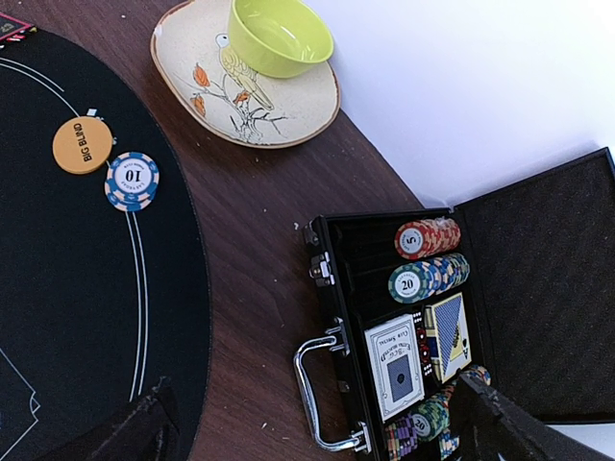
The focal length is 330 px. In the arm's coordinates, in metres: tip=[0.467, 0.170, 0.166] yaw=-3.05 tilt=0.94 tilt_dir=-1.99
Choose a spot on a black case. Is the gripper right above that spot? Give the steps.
Black case: pixel (536, 245)
Going straight down, the gripper lands at: (202, 369)
Offset right in the image ≈ 0.309 m
Offset up in the image ≈ 0.106 m
Image right, in the arm's axes = (cos(yaw), sin(yaw)) = (cos(-3.05), sin(-3.05)) = (-0.996, -0.091)
Image up, in the arm's axes = (-sin(yaw), cos(yaw)) = (0.091, -0.996)
Move = offset right × image right + offset up × image up = 0.309 × (-0.996, -0.091) + 0.106 × (0.091, -0.996) = (-0.298, -0.134) m
Target = tip + move = (0.467, 0.170) + (-0.298, -0.134) = (0.169, 0.036) m
Distance to move = √((-0.298)² + (-0.134)²) = 0.327 m
Lined up (within 0.02 m)? 0.327 ≥ 0.02, so no
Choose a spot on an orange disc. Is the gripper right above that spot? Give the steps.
Orange disc: pixel (84, 139)
Going straight down, the gripper lands at: (202, 369)
Offset right in the image ≈ -0.116 m
Offset up in the image ≈ 0.153 m
Image right, in the arm's axes = (cos(yaw), sin(yaw)) = (cos(-3.05), sin(-3.05)) = (-0.996, -0.091)
Image up, in the arm's axes = (-sin(yaw), cos(yaw)) = (0.091, -0.996)
Move = offset right × image right + offset up × image up = -0.116 × (-0.996, -0.091) + 0.153 × (0.091, -0.996) = (0.129, -0.142) m
Target = tip + move = (0.467, 0.170) + (0.129, -0.142) = (0.596, 0.028) m
Distance to move = √(0.129² + (-0.142)²) = 0.192 m
Lined up (within 0.02 m)? 0.192 ≥ 0.02, so no
